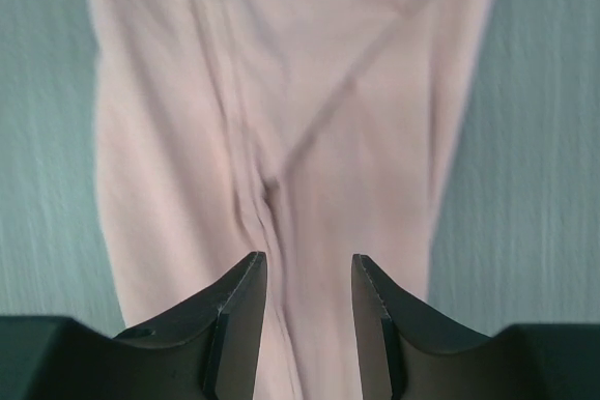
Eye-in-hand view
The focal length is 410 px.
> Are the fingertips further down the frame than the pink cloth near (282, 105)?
Yes.
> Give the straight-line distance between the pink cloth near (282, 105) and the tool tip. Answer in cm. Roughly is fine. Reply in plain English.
Measured at the fingertips, my distance to the pink cloth near (282, 105) is 12 centimetres.
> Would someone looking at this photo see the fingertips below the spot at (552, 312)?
No.
